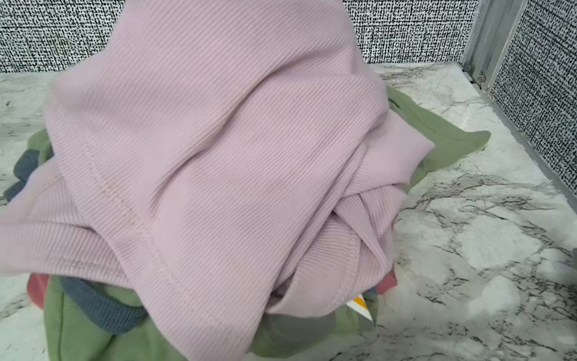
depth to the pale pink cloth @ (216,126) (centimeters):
13
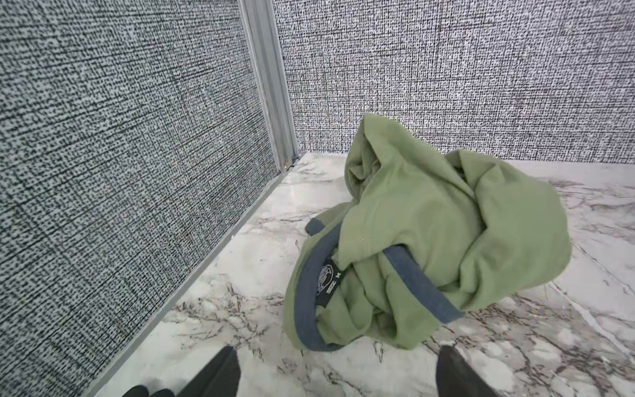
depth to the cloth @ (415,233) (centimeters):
17
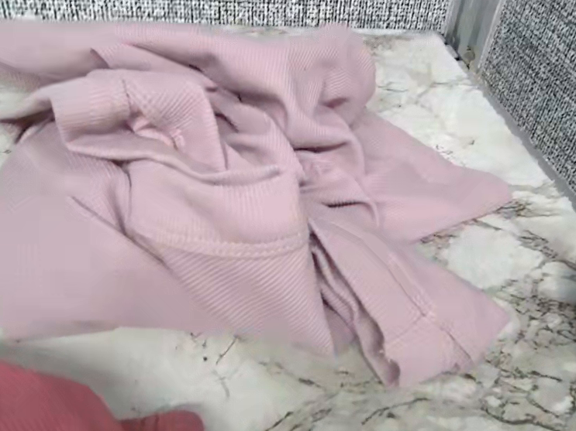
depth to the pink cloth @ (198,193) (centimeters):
18
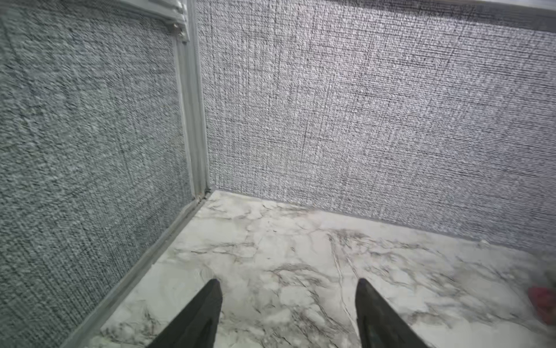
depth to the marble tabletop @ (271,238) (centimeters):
44
